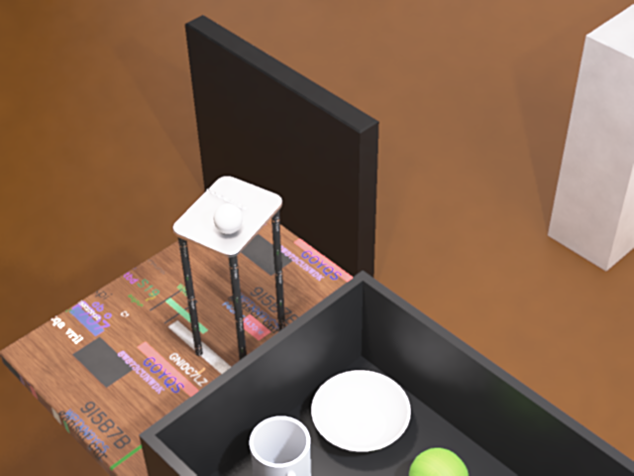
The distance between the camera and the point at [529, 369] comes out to 2.4 m.
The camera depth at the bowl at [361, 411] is 1.5 m.
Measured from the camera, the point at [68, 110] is 3.2 m away.
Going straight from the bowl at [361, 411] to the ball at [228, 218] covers 0.4 m.
